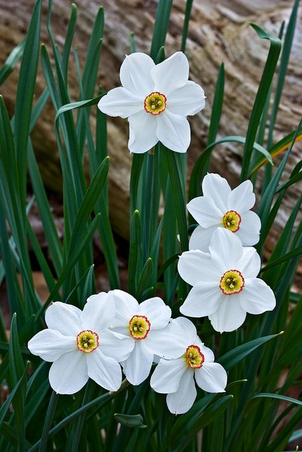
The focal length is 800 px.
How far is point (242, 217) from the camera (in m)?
0.499
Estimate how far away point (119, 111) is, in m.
0.476
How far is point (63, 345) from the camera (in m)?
0.469
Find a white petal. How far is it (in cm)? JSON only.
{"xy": [51, 344], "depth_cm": 46.8}
